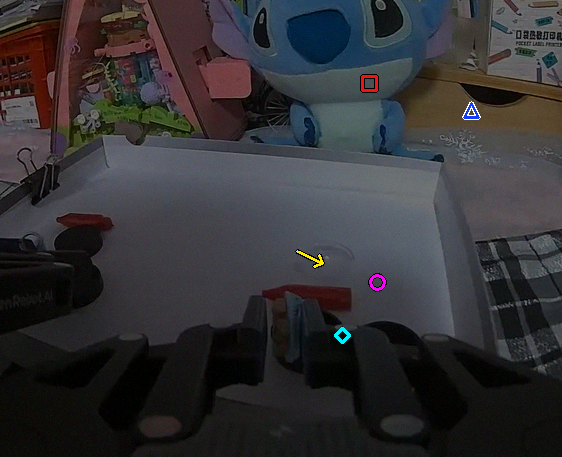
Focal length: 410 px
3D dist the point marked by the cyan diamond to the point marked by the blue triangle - 14.5 inches
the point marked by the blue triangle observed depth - 15.0 inches
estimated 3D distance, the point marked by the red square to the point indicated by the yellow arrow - 5.6 inches
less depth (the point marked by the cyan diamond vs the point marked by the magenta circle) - the point marked by the cyan diamond
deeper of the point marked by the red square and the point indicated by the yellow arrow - the point marked by the red square
